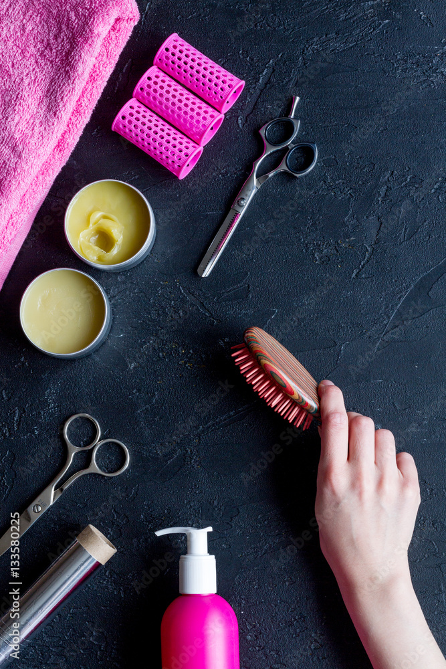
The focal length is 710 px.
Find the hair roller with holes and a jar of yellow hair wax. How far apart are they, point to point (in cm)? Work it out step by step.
Hair roller with holes: pixel (178, 106), depth: about 55.0 cm
Jar of yellow hair wax: pixel (109, 225), depth: about 54.7 cm
Gap in the image plane: about 10.7 cm
Depth gap = 55.0 - 54.7 = 0.3 cm
Total distance = sqrt(gap in the image plane^2 + depth gap^2) = sqrt(10.7^2 + 0.3^2) = 10.7 cm
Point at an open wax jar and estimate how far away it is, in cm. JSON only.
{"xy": [65, 313], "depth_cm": 55.0}
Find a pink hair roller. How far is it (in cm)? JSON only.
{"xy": [198, 73], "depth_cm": 55.5}
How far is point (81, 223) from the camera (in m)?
0.554
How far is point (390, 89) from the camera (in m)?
0.578
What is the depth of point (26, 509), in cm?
55.7
